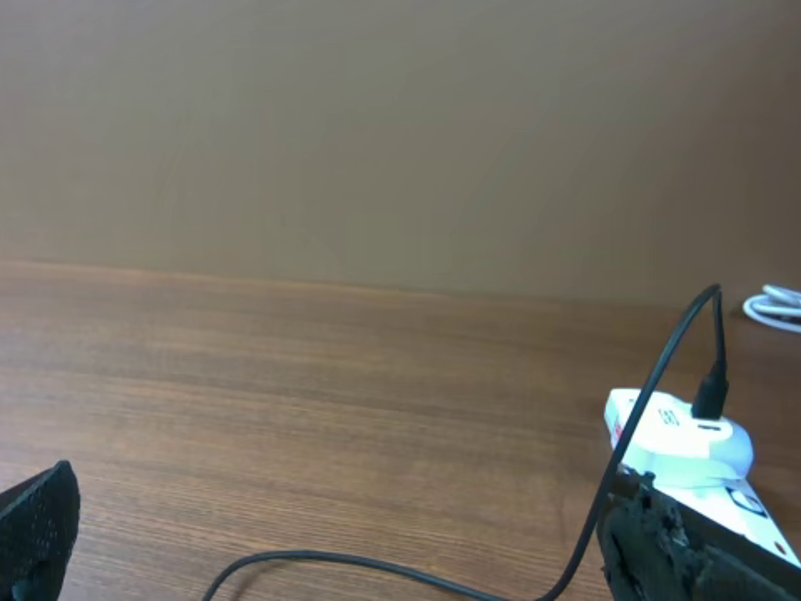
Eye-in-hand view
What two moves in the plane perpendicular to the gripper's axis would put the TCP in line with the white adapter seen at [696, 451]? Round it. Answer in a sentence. It's 20 cm right and 13 cm down.
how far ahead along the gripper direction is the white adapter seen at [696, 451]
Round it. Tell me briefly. The white adapter seen at [696, 451]: 17 cm.
